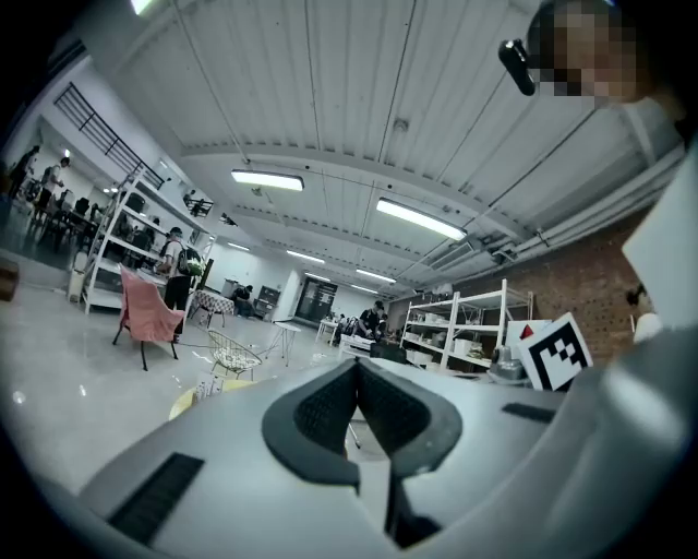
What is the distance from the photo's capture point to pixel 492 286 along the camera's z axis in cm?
241.8

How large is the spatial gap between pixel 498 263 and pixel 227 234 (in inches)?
281.62

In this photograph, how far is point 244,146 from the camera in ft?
5.59

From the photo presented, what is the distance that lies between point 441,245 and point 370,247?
1.46 meters

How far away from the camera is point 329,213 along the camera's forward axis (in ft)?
10.03

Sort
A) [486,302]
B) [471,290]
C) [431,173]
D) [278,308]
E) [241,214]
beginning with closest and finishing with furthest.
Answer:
1. [431,173]
2. [486,302]
3. [471,290]
4. [241,214]
5. [278,308]

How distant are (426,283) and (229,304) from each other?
5225 millimetres

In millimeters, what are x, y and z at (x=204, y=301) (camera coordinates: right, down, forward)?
(-3081, 500, 2776)

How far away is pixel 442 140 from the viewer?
1.20 metres

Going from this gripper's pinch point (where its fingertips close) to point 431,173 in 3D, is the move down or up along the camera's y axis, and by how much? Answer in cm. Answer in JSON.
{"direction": "up", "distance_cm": 127.8}

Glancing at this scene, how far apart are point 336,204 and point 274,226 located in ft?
7.22

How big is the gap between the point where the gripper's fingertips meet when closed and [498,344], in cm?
217.6

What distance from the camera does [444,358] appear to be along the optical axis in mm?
2256

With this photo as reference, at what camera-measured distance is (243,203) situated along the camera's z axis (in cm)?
341.4

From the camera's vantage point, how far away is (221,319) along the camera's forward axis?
3.60 meters

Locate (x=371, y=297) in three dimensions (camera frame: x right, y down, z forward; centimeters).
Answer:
(61.7, 59.4, 498.2)

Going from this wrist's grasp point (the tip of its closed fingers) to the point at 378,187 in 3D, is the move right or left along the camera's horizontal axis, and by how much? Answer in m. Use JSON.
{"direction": "right", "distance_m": 0.375}

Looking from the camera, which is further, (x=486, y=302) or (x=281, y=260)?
(x=281, y=260)

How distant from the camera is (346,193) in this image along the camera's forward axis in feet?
7.93

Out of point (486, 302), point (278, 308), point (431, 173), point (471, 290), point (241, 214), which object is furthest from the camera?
point (278, 308)

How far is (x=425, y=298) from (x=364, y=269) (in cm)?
186.9

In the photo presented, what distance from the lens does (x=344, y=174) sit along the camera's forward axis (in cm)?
203.0

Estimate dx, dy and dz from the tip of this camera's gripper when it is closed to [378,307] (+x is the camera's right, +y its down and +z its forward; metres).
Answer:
(0.604, 0.591, 3.452)

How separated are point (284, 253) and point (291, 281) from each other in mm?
843

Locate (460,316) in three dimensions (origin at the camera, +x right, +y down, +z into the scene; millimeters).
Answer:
(2160, 750, 2862)

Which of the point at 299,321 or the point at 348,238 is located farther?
the point at 299,321

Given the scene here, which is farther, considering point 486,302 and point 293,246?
point 293,246
